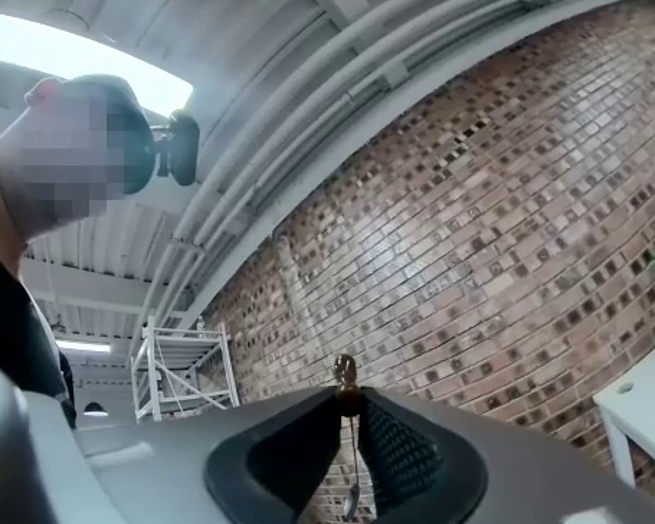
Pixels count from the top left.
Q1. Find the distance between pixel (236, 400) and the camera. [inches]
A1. 55.0 in

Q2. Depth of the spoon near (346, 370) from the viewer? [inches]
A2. 4.1 in

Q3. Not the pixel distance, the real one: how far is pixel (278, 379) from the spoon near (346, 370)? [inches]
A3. 53.1 in

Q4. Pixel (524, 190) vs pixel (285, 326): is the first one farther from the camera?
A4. no

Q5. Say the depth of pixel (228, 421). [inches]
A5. 2.5 in

